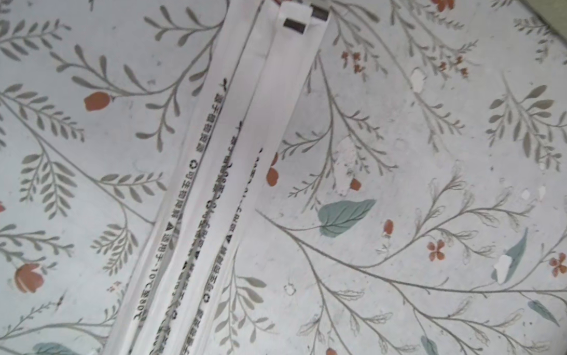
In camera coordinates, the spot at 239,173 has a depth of 16.3 cm.
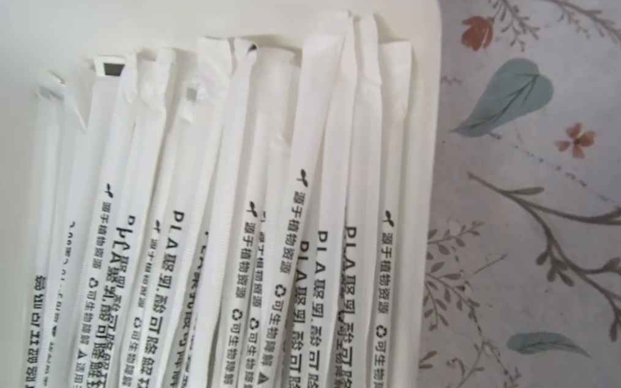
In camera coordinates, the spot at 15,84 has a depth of 19.8 cm.
